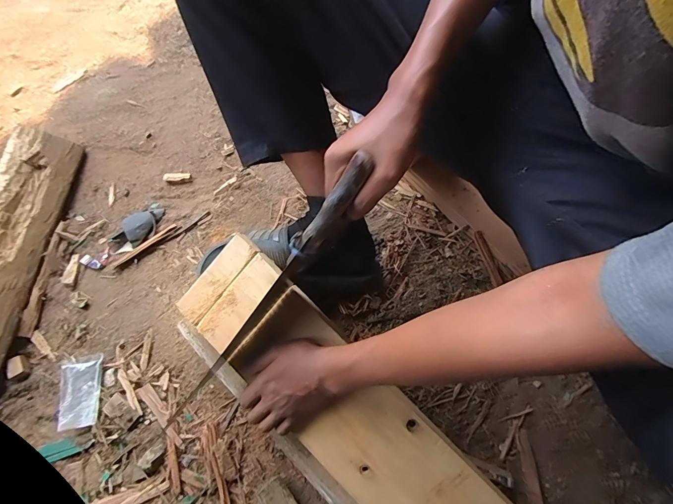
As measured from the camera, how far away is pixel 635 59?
12.4 centimetres

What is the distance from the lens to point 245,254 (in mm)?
434

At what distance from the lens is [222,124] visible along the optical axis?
642 millimetres

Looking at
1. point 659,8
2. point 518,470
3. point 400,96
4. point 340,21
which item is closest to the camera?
point 659,8

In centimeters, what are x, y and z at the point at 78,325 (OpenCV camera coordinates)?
(-40.9, 11.6, 54.6)

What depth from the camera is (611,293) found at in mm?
170

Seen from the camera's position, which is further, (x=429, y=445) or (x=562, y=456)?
(x=562, y=456)

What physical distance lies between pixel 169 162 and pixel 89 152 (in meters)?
0.142

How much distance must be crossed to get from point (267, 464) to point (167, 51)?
30.30 inches

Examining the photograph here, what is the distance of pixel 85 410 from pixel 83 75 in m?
0.601

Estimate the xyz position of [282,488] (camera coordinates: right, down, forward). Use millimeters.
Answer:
(-74, 328, 477)

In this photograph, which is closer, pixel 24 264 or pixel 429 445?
pixel 429 445

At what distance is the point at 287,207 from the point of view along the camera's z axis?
60.5 cm

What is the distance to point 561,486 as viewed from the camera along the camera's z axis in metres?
0.496

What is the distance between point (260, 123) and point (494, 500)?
0.510 meters

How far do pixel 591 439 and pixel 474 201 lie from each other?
40.1cm

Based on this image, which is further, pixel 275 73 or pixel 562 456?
pixel 562 456

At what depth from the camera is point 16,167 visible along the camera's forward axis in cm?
55.7

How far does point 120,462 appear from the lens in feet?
1.635

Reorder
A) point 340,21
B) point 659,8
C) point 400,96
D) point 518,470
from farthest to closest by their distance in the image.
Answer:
point 518,470 → point 340,21 → point 400,96 → point 659,8

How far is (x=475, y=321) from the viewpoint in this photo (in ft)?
0.772

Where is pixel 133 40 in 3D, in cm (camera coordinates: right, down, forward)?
(-40.2, -42.0, 68.2)

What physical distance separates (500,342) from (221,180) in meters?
0.540
